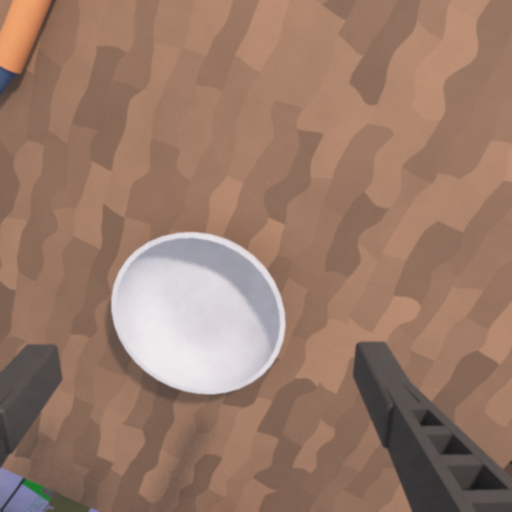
(1) Is the bowl at column 198, row 313 positioned to the left or right of the gripper in this frame?
Solution: left
(2) Is the bowl at column 198, row 313 still farther away than 10 inches along the line the tool tip is pointing? Reply YES or NO.
Solution: NO
(3) How much does the wrist need to advance for the fingertips to be even with pixel column 308, row 46? In inches, please. A rough figure will do.
Solution: around 5 inches
(4) How far is the fingertip position from pixel column 239, row 77? In inches, please. A rough figure will do.
Solution: around 7 inches
(5) Along the gripper's pointing direction, how far is the fingertip plane from pixel column 73, row 45? In inches, please. A rough figure will do.
Solution: around 6 inches
(6) Compute the x-y correction (gripper frame, no approach) needed to point the gripper at pixel column 308, row 46. In inches, please. A rough figure will do.
Solution: 2 inches right / 4 inches up
(7) For alignment with pixel column 73, row 45, how should the TCP move across and up or down in its own frame? In inches, please. A rough figure will do.
Solution: 3 inches left / 4 inches up
